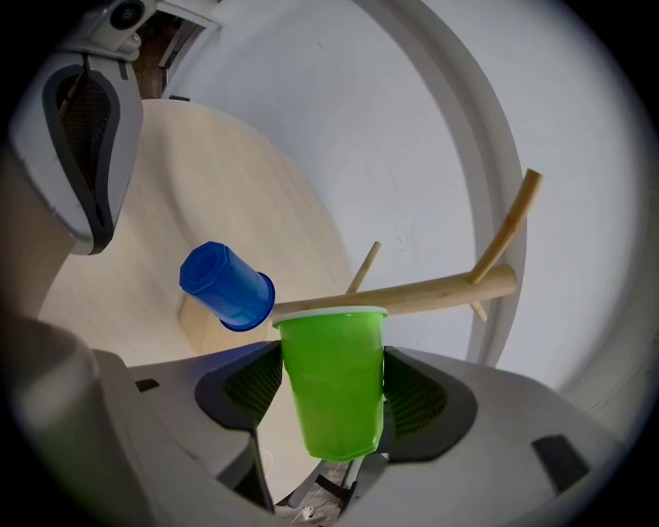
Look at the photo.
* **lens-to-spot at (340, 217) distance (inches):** 27.3
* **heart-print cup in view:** No.
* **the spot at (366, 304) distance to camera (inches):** 4.5
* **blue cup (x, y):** (228, 287)
